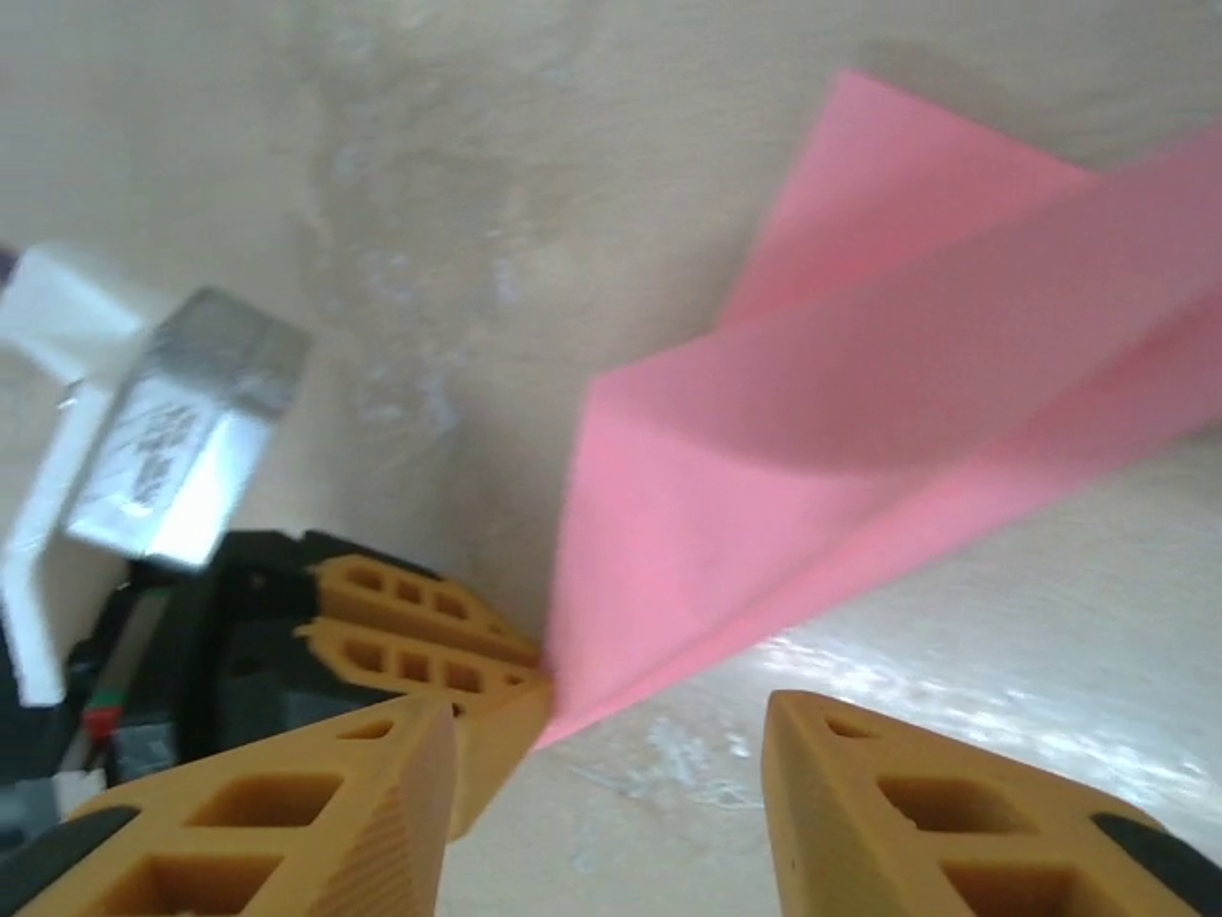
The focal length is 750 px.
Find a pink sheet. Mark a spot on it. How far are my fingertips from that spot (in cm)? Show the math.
Where the fingertips would meet: pixel (612, 725), depth ~ 9.4 cm
Pink sheet: pixel (969, 325), depth ~ 12.2 cm
Forward = object depth - fingertip depth = 12.2 - 9.4 = 2.8 cm
Right of the fingertips ~ 5.9 cm
Down from the fingertips ~ -5.5 cm
Straight-line distance = sqrt(forward**2 + right**2 + down**2) = sqrt(2.8**2 + 5.9**2 + (-5.5)**2) = 8.5 cm
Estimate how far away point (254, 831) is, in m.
0.061
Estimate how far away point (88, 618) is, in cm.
15.1
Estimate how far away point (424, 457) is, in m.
0.212
